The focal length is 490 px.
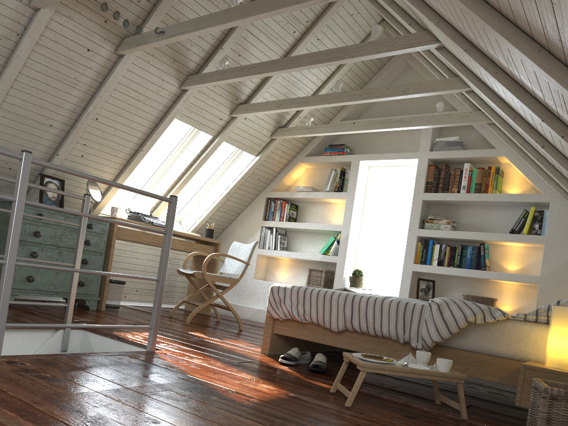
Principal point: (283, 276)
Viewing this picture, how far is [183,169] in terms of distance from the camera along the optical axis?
468 cm

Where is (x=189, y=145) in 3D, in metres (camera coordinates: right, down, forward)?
(-0.90, -1.25, 4.66)

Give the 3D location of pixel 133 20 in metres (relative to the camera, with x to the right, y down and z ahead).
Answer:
(-1.01, -1.73, 3.29)

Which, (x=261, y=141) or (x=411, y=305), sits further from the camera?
(x=261, y=141)

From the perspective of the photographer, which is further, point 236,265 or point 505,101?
point 236,265

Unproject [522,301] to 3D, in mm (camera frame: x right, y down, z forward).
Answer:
(1990, 209, 4065)

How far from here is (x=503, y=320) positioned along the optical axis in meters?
2.28

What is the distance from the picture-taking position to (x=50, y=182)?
3.83m

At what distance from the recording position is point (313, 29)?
3995 millimetres

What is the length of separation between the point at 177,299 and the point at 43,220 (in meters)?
2.09

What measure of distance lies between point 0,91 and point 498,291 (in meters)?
4.06

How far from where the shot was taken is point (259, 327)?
15.5 feet

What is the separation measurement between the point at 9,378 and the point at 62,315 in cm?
189

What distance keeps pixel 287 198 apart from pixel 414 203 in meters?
1.47

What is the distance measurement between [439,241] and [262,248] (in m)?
1.94

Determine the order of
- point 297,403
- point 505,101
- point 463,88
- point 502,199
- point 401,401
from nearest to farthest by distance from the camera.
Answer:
point 297,403 < point 401,401 < point 505,101 < point 463,88 < point 502,199

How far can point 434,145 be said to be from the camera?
4.54 metres

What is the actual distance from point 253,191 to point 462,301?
3.45 m

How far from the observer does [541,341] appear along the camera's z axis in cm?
217

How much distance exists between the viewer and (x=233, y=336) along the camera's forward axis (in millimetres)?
3661

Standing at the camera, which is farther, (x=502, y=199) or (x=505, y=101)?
(x=502, y=199)

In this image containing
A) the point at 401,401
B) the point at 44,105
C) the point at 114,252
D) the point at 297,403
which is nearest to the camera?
the point at 297,403

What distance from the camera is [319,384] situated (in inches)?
91.7
